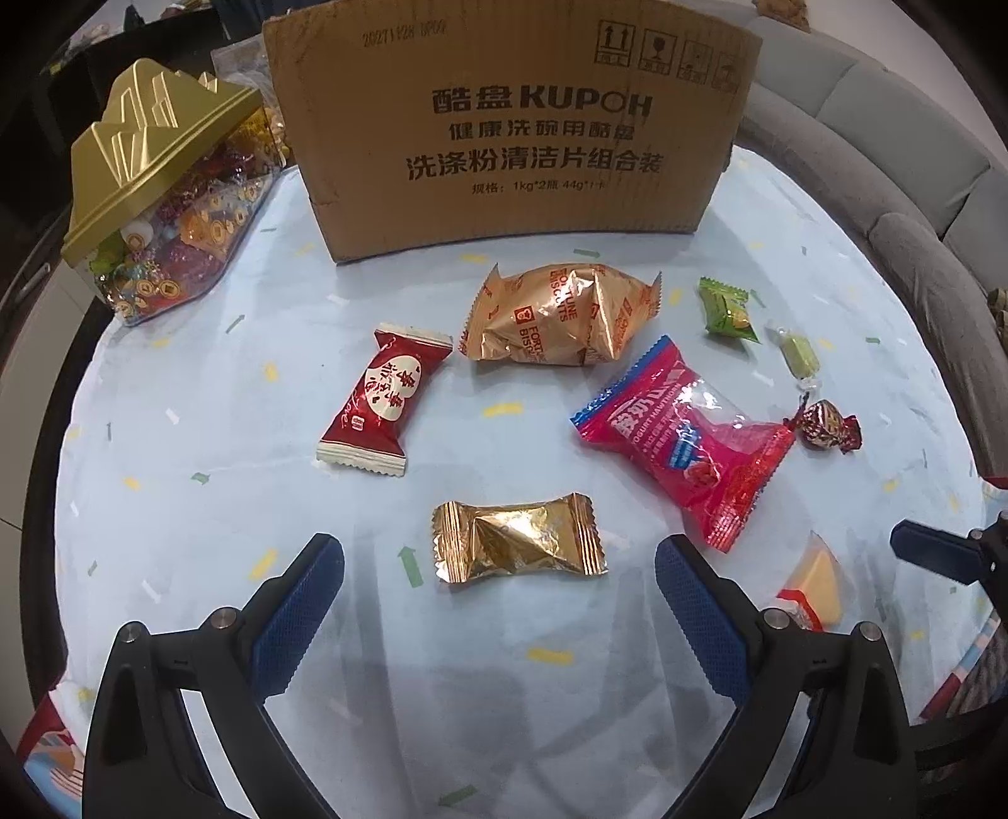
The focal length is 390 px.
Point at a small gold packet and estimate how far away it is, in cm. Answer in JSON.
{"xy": [477, 541], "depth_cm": 12.2}
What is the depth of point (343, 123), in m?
0.12
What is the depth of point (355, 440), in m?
0.14
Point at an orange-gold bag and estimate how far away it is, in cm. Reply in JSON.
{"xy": [575, 314], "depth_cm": 13.6}
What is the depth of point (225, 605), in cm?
11.5
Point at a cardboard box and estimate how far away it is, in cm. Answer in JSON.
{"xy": [439, 120], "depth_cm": 12.9}
